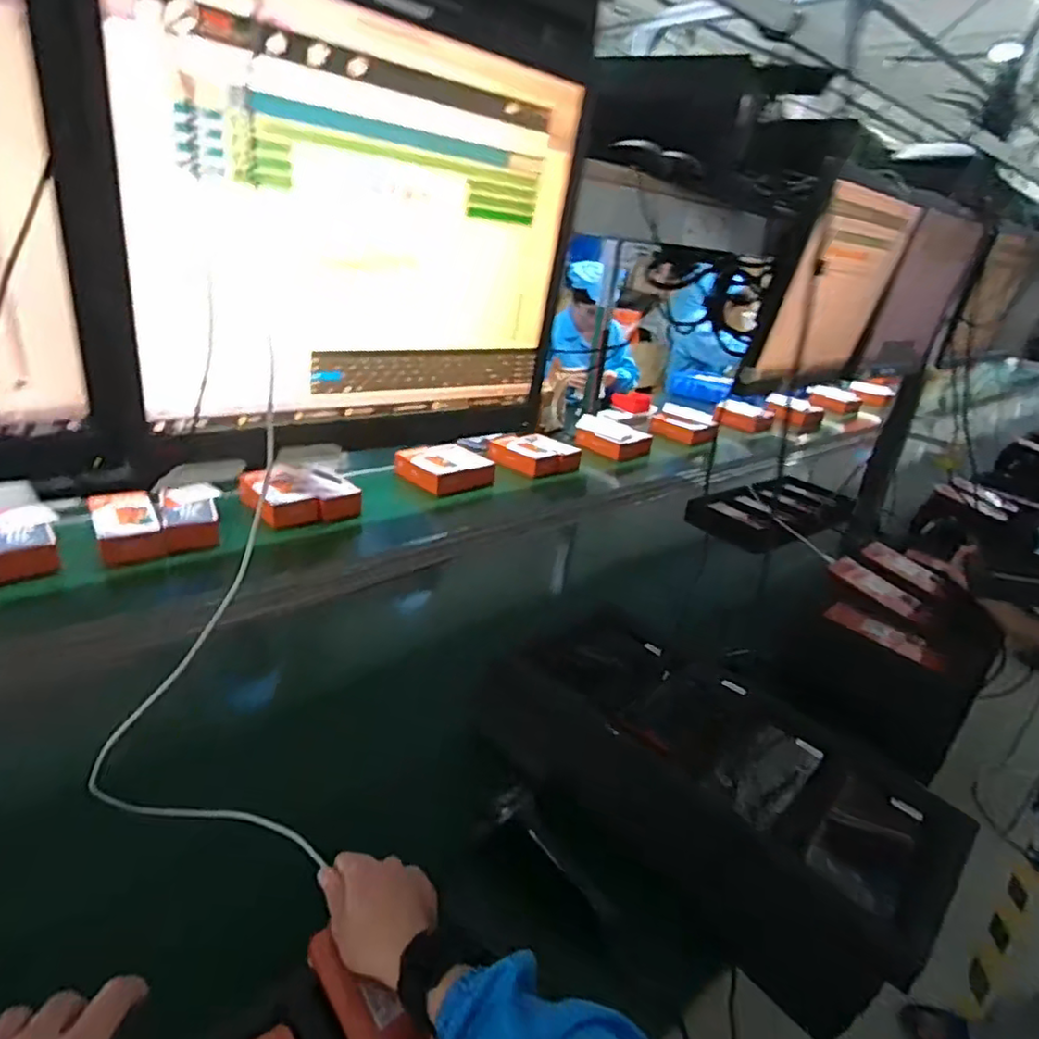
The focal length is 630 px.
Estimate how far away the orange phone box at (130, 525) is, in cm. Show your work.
Opposite edges: (119, 492), (137, 564)
Real size ~ 15.0 cm
Apparent size = sqrt((137 - 119)**2 + (564 - 492)**2) = 74 px
Distance = focal length * real size / apparent size = 630 * 15.0 / 74 = 127.7 cm
